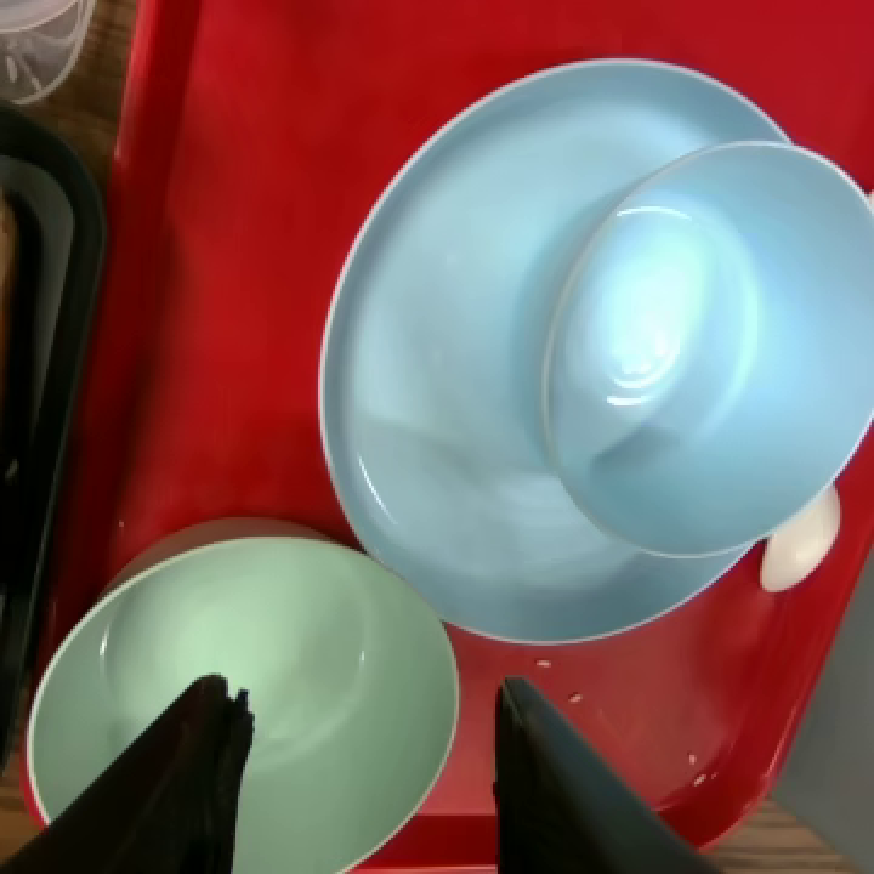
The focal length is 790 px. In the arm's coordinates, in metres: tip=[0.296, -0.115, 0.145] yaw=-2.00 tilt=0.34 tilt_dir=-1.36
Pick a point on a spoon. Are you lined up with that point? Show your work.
Spoon: at (782, 571)
Where the gripper would land: (229, 425)
Gap right in the picture ≈ 0.214 m
Gap up in the picture ≈ -0.071 m
Picture right, in the arm's axes = (cos(yaw), sin(yaw)) = (cos(-2.00), sin(-2.00)) = (-0.416, -0.909)
Picture up, in the arm's axes = (-sin(yaw), cos(yaw)) = (0.909, -0.416)
Move = gap right × picture right + gap up × picture up = 0.214 × (-0.416, -0.909) + (-0.071) × (0.909, -0.416) = (-0.154, -0.165) m
New position = tip + move = (0.296, -0.115) + (-0.154, -0.165) = (0.142, -0.280) m
Length of the move = √((-0.154)² + (-0.165)²) = 0.226 m
Lined up (within 0.02 m)? 0.226 ≥ 0.02, so no
